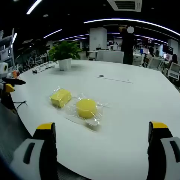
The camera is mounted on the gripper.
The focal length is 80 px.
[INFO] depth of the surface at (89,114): 0.268 meters
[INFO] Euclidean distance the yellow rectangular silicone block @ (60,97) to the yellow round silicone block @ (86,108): 0.135 meters
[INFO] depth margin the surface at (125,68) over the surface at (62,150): 0.602 meters
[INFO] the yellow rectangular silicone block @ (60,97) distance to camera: 0.330 meters
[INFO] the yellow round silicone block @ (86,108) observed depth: 0.271 meters
